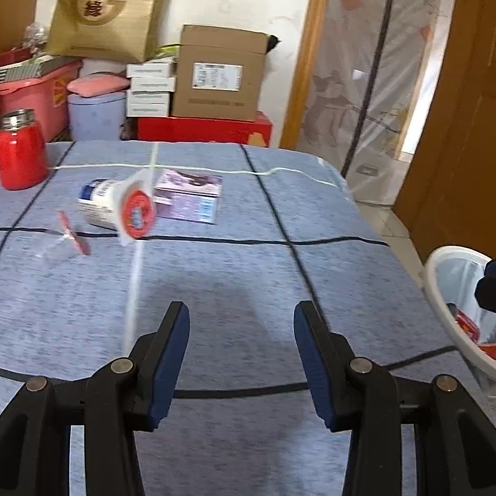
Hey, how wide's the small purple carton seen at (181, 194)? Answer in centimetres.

Approximately 7.1 centimetres

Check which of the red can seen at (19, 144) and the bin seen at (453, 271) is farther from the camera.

The bin

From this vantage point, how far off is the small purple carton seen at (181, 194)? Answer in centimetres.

Approximately 30.7 centimetres

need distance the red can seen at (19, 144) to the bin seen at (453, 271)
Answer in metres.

Approximately 0.650 metres

